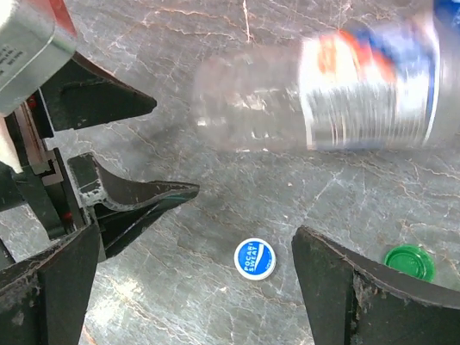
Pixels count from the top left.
Operator: Please identify whether the blue-and-white cap at (x=254, y=255) or the green cap at (x=407, y=259) is farther from the gripper's fingertips.
a: the green cap b: the blue-and-white cap
Robot: a
Operator: Choose left or right: which side of the hand is the bottle on in the photo?
a: left b: right
Robot: b
Operator: From what you can see on screen, is the blue-and-white cap at (x=254, y=255) up or down from the bottle?
a: up b: down
Robot: b
